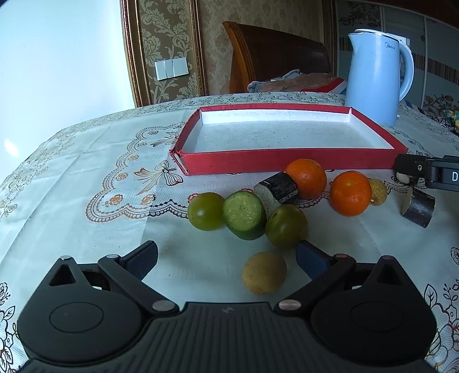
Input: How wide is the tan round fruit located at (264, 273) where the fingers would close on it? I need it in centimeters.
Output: 3.0 centimeters.
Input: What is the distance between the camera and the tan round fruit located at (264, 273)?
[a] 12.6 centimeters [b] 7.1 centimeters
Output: [a]
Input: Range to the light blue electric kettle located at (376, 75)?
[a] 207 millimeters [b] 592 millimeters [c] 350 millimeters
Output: [c]
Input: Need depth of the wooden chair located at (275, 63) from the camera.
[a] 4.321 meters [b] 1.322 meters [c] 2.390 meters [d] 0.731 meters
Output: [b]
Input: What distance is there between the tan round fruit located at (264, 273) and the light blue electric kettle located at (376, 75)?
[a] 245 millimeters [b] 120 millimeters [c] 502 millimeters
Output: [c]
